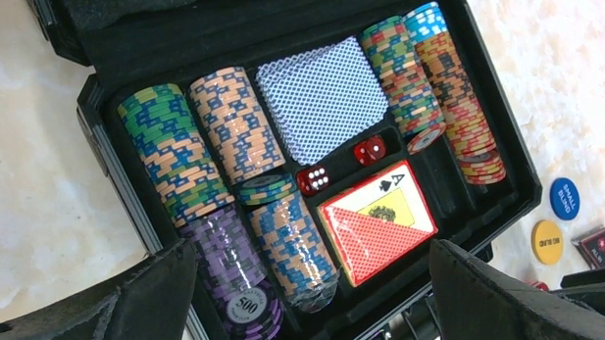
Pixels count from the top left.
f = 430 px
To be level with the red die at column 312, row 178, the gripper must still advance 124 mm.
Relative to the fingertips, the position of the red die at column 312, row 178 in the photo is higher.
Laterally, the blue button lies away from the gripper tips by 283 mm right.
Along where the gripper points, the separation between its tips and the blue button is 231 mm.
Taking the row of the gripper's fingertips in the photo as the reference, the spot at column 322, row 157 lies above it.
